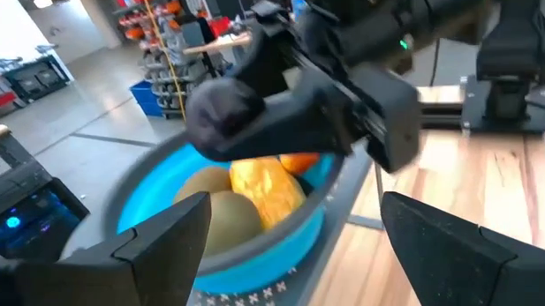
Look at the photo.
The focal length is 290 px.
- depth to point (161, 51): 9.5 feet
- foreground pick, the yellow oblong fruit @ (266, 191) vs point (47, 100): the yellow oblong fruit @ (266, 191)
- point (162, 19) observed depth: 8.6 feet
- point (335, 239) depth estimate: 0.8 feet
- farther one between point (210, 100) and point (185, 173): point (185, 173)
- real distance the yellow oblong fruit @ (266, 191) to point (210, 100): 0.3 feet
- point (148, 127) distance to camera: 11.0 feet
